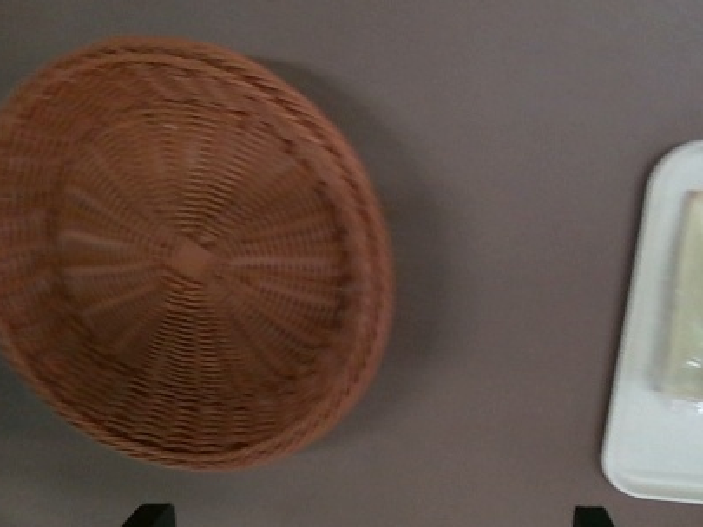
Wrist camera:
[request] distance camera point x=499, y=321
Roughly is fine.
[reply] Approx. 47 cm.
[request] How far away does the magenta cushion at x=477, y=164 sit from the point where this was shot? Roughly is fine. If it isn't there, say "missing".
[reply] missing
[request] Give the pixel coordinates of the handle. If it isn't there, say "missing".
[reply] missing
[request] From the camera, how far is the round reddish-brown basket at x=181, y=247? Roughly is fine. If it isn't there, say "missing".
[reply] Approx. 50 cm.
